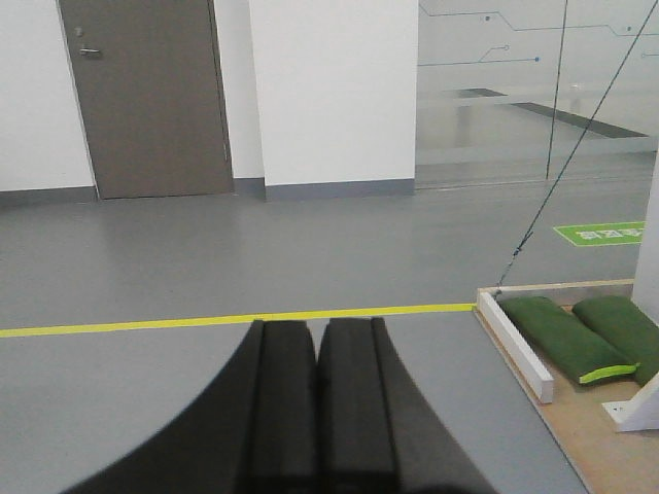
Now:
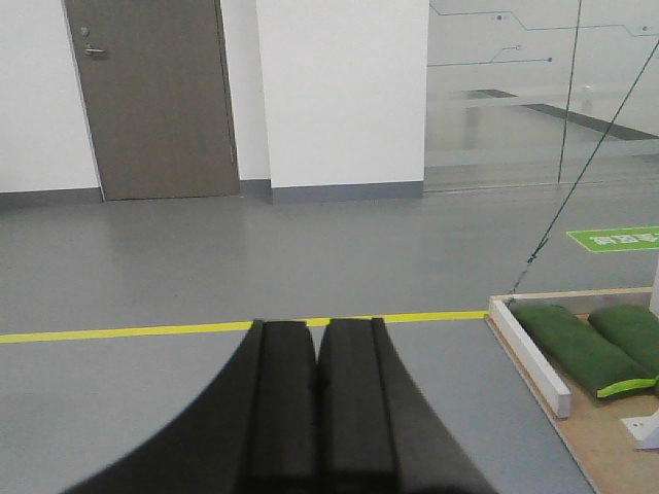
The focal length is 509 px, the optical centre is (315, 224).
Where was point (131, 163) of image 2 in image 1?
[125, 161]
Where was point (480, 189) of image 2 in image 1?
[470, 187]
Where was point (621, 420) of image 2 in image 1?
[602, 404]
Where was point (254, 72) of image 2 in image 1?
[248, 72]
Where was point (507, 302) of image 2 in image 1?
[493, 294]
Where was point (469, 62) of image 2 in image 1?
[458, 61]
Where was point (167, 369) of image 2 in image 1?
[164, 362]
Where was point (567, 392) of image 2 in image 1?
[551, 379]
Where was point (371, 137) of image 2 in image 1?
[363, 135]
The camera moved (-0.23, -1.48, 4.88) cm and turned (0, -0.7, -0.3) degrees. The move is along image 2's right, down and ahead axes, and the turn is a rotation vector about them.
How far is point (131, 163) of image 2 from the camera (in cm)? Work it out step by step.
Same point in image 1: (125, 161)
Lens distortion: small
Corrected for the turn = (125, 161) rotated by (0, 0.7, 0.3) degrees = (132, 160)
Disparity in y = 160 - 163 = -3 px, too small to triangulate
Depth ~ 337.0 cm
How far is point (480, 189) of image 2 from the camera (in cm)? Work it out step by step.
Same point in image 1: (470, 187)
Lens distortion: small
Corrected for the turn = (470, 187) rotated by (0, 0.7, 0.3) degrees = (477, 188)
Disparity in x = 477 - 480 = -3 px, too small to triangulate
Depth ~ 328.6 cm
